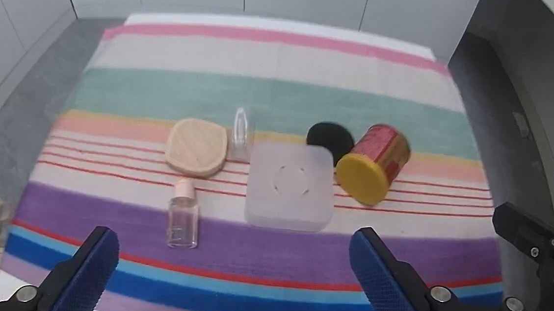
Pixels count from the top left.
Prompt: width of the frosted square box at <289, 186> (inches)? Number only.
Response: 3.1

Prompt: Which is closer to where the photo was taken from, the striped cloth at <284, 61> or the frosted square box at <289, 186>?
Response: frosted square box

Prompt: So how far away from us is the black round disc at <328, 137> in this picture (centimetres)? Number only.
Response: 31.2

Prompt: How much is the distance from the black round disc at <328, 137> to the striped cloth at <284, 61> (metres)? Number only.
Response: 0.143

